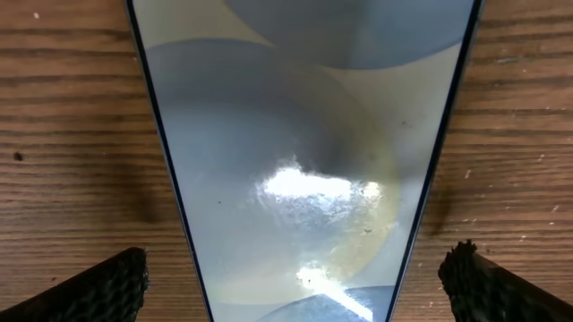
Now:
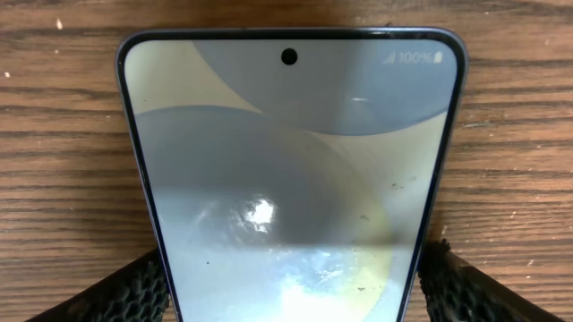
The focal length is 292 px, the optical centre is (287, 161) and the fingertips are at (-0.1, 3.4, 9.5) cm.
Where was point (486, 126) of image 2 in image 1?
[520, 61]
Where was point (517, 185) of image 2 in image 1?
[548, 126]
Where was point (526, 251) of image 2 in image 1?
[552, 197]
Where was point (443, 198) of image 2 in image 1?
[468, 140]
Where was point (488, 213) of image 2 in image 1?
[514, 156]
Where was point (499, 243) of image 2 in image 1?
[523, 188]
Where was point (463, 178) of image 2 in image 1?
[490, 119]
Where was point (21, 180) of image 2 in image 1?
[56, 125]
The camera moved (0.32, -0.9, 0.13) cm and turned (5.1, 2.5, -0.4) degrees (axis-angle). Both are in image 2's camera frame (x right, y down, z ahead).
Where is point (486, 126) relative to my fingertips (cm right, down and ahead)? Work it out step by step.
In image 1: (520, 61)
Lens distortion: small
Corrected for the turn = (520, 61) rotated by (-5.1, -2.5, 0.4) degrees = (495, 93)
Parallax in y = 93 - 126 = -33 px
Pixels from centre = 93 - 161 = -68 px
Depth = (focal length * move down - pixels from centre * move ahead) / parallax = (292 * (-0.9) - (-68) * 0.13) / (-33) = (-262.8 - (-8.84)) / (-33) = -253.96 / (-33) = 7.7 cm
Right of the camera = (x - centre x) * depth / focal length = (486 - 287) * 7.7 / 292 = 5.2 cm
Down from the camera = (y - centre y) * depth / focal length = (126 - 161) * 7.7 / 292 = -0.9 cm
Offset = (right, down, depth) - fingertips = (5.2, -0.9, 7.7) - (-0.1, 3.4, 9.5) = (5.3, -4.3, -1.8) cm
Is that point where the fingertips would close? no
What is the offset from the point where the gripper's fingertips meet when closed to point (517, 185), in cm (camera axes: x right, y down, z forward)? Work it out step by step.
In image 1: (548, 126)
Lens distortion: small
Corrected for the turn = (548, 126) rotated by (-5.1, -2.5, 0.4) degrees = (525, 155)
Parallax in y = 155 - 185 = -30 px
Pixels from centre = 155 - 161 = -6 px
Depth = (focal length * move down - pixels from centre * move ahead) / parallax = (292 * (-0.9) - (-6) * 0.13) / (-30) = (-262.8 - (-0.78)) / (-30) = -262.02 / (-30) = 8.7 cm
Right of the camera = (x - centre x) * depth / focal length = (517 - 287) * 8.7 / 292 = 6.9 cm
Down from the camera = (y - centre y) * depth / focal length = (185 - 161) * 8.7 / 292 = 0.7 cm
Offset = (right, down, depth) - fingertips = (6.9, 0.7, 8.7) - (-0.1, 3.4, 9.5) = (7.0, -2.7, -0.8) cm
Is that point where the fingertips would close? no
